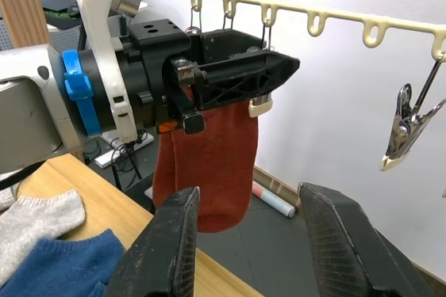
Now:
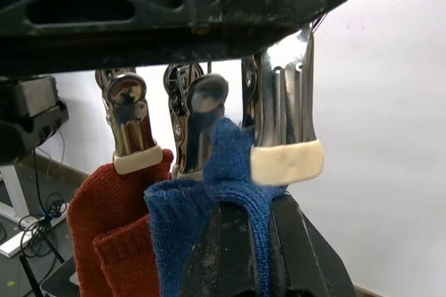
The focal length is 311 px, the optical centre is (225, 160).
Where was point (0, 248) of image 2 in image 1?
[96, 160]
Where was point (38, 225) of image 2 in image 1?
[125, 146]
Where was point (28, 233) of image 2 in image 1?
[117, 152]
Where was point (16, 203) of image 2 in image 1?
hidden
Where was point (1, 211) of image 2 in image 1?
hidden
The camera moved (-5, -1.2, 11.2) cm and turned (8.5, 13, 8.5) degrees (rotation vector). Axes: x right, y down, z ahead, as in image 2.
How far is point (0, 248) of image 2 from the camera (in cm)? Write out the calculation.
In image 1: (96, 160)
Lens distortion: too large to triangulate
Depth by eye ≈ 95.6 cm
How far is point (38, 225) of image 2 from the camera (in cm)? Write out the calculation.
In image 1: (125, 146)
Lens distortion: small
With the camera's turn undone = (125, 146) rotated by (-8.5, -13, -8.5) degrees = (41, 216)
Disparity in y = 216 − 225 = -9 px, too small to triangulate
Depth by eye ≈ 100.6 cm
